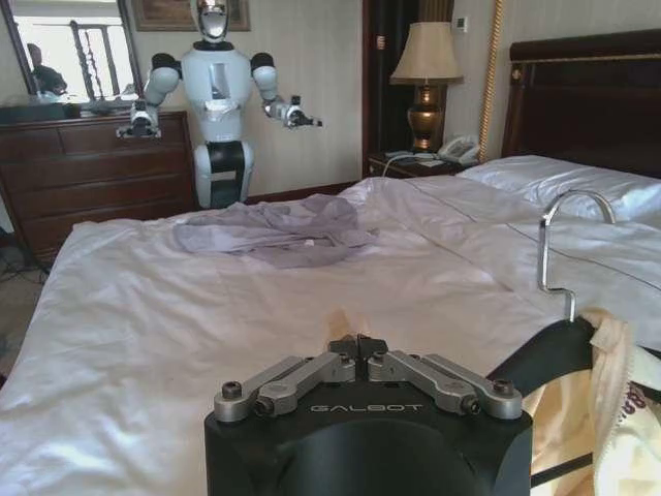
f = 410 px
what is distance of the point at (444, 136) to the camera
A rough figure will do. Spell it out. Two hundred seventy-two centimetres.
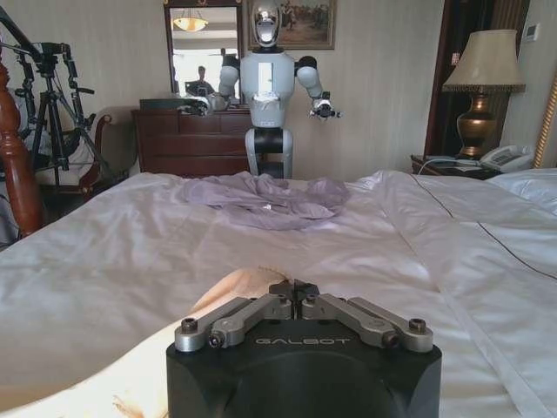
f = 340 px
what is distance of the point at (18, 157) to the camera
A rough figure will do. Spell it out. One hundred sixteen centimetres.
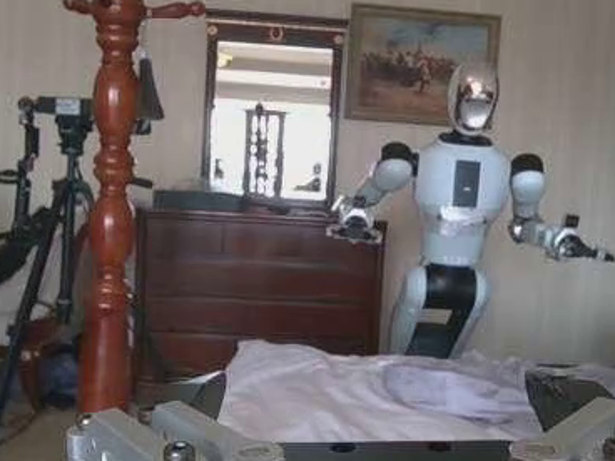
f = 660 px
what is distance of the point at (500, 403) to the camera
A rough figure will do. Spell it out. One hundred twenty-three centimetres.
